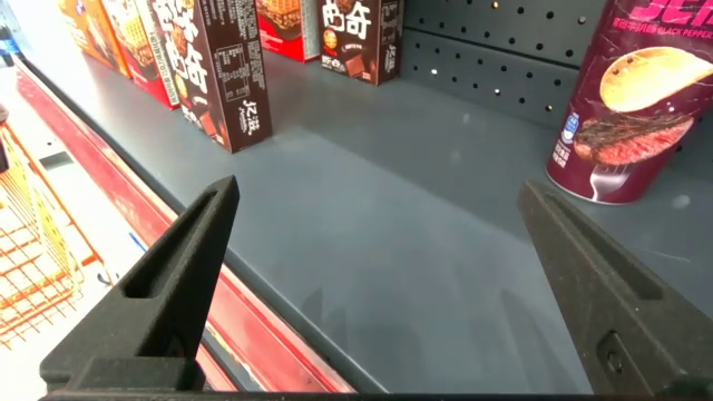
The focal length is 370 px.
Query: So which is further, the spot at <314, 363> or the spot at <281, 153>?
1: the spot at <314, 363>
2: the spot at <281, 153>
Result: 2
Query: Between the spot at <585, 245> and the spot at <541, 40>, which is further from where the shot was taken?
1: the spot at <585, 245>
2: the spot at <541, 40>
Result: 2
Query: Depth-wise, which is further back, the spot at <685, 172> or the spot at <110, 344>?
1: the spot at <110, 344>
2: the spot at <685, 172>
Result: 2
